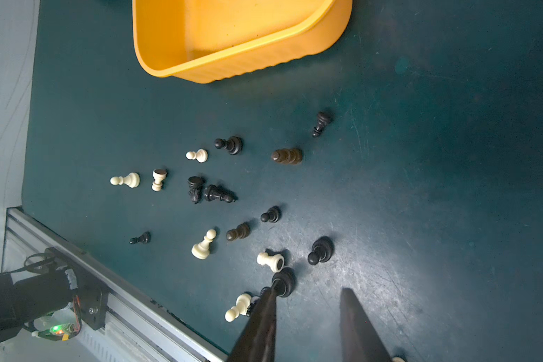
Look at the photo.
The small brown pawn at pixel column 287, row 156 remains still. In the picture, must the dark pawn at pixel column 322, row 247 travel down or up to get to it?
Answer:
Up.
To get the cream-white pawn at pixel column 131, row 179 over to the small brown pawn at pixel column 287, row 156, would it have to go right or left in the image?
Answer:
Right.
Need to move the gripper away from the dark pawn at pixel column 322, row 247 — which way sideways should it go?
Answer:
Left.
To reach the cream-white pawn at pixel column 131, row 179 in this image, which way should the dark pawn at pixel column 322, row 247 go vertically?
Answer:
Up.
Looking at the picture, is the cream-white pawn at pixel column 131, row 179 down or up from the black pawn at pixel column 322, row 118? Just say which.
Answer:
Down.
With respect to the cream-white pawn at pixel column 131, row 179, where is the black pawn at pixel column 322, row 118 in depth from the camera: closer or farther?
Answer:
Closer.
